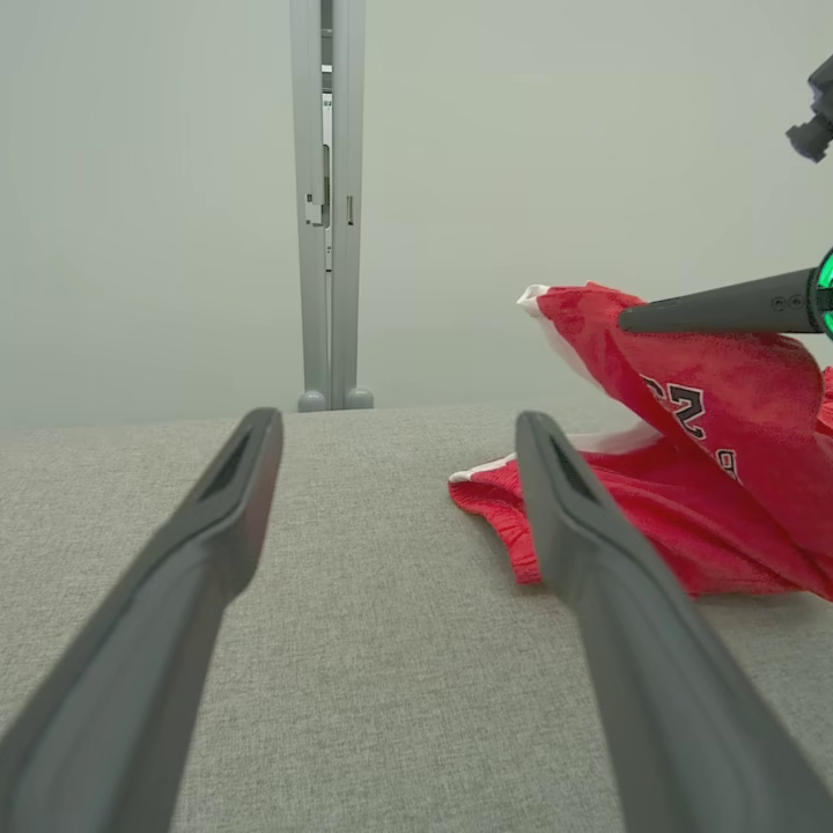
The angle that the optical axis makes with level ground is 29°.
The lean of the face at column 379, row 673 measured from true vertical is 90°.
